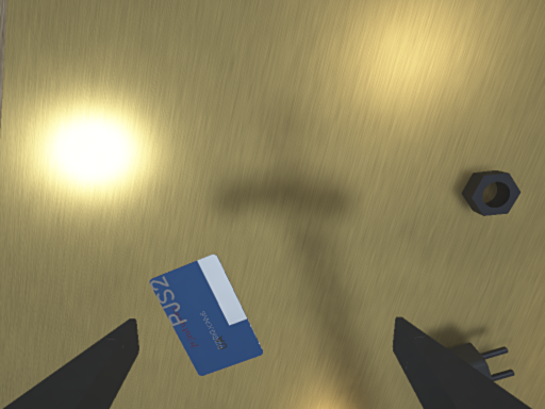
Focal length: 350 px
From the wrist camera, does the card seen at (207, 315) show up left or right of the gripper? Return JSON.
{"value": "left"}
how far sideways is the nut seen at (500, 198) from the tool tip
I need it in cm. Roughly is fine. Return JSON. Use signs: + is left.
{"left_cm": -15}
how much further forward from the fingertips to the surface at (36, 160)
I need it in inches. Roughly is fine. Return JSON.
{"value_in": 4}
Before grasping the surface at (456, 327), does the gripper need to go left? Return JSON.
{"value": false}
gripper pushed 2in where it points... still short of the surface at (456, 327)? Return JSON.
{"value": true}
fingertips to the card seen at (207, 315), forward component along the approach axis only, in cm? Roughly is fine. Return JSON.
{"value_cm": 10}
